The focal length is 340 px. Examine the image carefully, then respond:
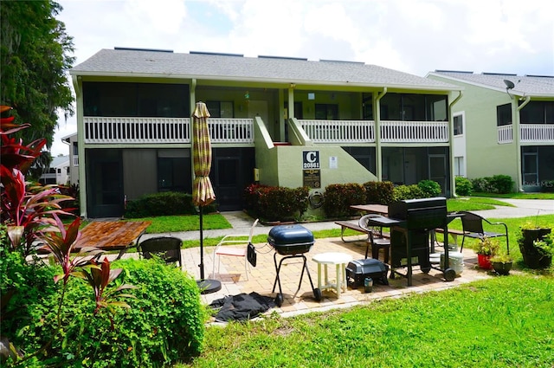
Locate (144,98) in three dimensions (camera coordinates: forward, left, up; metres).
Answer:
(16.31, 6.29, 4.06)

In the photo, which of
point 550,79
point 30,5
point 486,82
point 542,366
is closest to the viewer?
point 542,366

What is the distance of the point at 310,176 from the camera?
13000 millimetres

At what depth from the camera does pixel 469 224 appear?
23.0 ft

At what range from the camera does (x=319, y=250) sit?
802 centimetres

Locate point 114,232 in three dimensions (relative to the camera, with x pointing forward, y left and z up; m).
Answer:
(5.80, 2.73, -0.82)

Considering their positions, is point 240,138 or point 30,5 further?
point 240,138

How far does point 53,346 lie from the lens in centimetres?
264

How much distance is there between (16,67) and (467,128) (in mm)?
26584

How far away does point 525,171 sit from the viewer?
72.0ft

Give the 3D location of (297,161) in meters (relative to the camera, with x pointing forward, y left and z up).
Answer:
(12.86, -0.76, 0.84)

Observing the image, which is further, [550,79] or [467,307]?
[550,79]

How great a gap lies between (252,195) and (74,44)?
58.3 feet

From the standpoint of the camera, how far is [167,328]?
3139mm

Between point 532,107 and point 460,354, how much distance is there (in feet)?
82.6

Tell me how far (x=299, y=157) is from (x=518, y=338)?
982 centimetres

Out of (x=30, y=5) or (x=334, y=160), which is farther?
(x=334, y=160)

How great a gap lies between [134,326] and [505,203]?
1793 cm

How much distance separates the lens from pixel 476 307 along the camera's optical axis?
4344mm

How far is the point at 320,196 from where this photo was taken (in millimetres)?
13188

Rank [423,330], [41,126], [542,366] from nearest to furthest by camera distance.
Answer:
[542,366] < [423,330] < [41,126]

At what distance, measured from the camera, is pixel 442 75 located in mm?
26031

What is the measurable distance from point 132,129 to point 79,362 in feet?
45.1
